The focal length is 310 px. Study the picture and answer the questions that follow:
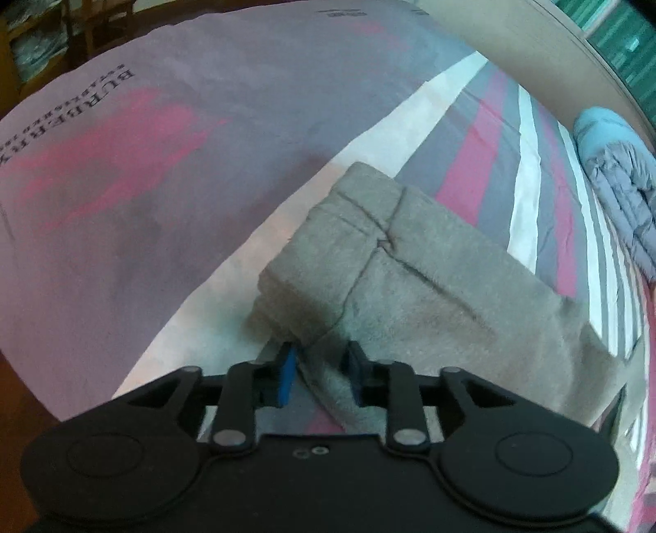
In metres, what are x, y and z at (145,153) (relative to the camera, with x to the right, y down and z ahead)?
(-0.131, -0.094, 0.192)

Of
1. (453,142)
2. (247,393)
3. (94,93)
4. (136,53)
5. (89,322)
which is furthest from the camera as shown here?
(453,142)

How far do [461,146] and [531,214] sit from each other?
0.447 feet

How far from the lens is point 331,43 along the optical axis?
0.36m

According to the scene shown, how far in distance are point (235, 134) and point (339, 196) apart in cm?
11.3

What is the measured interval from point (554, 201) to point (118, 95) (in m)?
0.62

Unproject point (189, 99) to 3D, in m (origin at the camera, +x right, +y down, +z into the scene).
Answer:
(-0.119, -0.164, 0.229)

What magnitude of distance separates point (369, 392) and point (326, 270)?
0.255 feet

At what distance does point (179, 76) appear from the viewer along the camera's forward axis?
9.36 inches

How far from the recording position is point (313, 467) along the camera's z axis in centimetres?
5.3

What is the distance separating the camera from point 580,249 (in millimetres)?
371

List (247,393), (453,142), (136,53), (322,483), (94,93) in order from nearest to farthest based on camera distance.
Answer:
1. (322,483)
2. (247,393)
3. (94,93)
4. (136,53)
5. (453,142)

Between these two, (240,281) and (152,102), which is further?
(152,102)

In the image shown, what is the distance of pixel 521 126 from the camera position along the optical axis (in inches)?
19.13

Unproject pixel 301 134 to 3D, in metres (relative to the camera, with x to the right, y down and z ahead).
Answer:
(-0.015, -0.129, 0.253)

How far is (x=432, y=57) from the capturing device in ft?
1.57

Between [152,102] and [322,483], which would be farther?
[152,102]

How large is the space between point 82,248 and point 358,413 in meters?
0.19

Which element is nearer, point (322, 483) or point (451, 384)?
point (322, 483)

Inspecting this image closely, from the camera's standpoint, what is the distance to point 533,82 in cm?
94.9

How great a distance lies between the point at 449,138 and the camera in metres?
0.34

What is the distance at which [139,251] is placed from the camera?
0.17 meters
